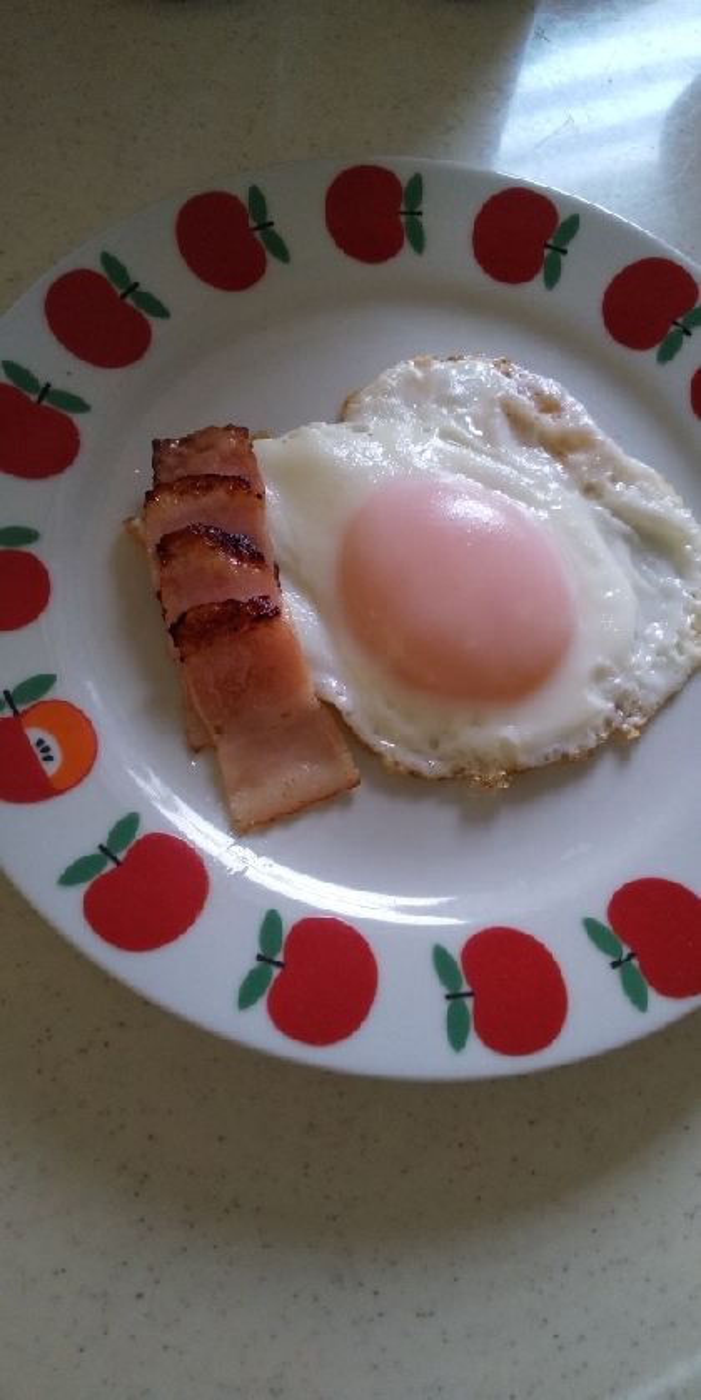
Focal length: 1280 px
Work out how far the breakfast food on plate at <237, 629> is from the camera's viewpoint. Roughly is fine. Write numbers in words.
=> nine inches
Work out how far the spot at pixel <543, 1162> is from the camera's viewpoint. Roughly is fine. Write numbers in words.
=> nine inches
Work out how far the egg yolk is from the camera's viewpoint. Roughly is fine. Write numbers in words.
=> ten inches
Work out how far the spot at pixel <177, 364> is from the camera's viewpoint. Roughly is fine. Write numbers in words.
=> ten inches
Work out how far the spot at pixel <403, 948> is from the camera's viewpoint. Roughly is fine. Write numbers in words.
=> nine inches
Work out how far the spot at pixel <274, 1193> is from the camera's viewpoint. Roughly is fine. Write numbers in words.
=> eight inches
